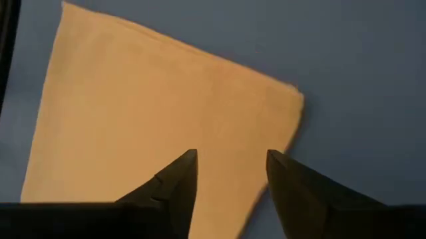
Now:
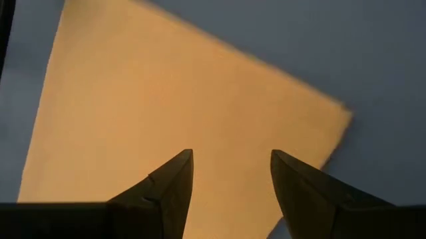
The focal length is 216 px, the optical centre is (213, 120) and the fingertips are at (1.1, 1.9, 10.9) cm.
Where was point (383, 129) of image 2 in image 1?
[333, 107]
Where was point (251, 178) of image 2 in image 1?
[228, 173]
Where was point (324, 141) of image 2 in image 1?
[285, 126]
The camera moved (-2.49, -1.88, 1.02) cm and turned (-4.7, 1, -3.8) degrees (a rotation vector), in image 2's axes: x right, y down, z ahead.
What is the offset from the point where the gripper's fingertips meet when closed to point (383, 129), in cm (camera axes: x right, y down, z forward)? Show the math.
In image 1: (333, 107)
Lens distortion: small
Corrected for the turn = (333, 107) rotated by (4.7, -1, 3.8) degrees = (330, 97)
Disparity in x = 330 - 383 = -53 px
Pixels from centre = 330 - 213 = 117 px
Depth = (focal length * move right - pixels from centre * move ahead) / disparity = (216 * (-2.49) - 117 * 1.02) / (-53) = (-537.84 - 119.34) / (-53) = -657.18 / (-53) = 12.4 cm
Right of the camera = (x - centre x) * depth / focal length = (383 - 213) * 12.4 / 216 = 9.8 cm
Down from the camera = (y - centre y) * depth / focal length = (129 - 120) * 12.4 / 216 = 0.5 cm
Offset = (right, down, depth) - fingertips = (9.8, 0.5, 12.4) - (1.1, 1.9, 10.9) = (8.7, -1.4, 1.5) cm
Between the fingers? no
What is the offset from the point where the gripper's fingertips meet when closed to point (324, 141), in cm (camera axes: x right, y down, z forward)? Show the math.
In image 1: (285, 126)
Lens distortion: small
Corrected for the turn = (285, 126) rotated by (4.7, -1, 3.8) degrees = (281, 113)
Disparity in x = 281 - 324 = -43 px
Pixels from centre = 281 - 213 = 68 px
Depth = (focal length * move right - pixels from centre * move ahead) / disparity = (216 * (-2.49) - 68 * 1.02) / (-43) = (-537.84 - 69.36) / (-43) = -607.2 / (-43) = 14.1 cm
Right of the camera = (x - centre x) * depth / focal length = (324 - 213) * 14.1 / 216 = 7.2 cm
Down from the camera = (y - centre y) * depth / focal length = (141 - 120) * 14.1 / 216 = 1.4 cm
Offset = (right, down, depth) - fingertips = (7.2, 1.4, 14.1) - (1.1, 1.9, 10.9) = (6.1, -0.5, 3.2) cm
Between the fingers? no
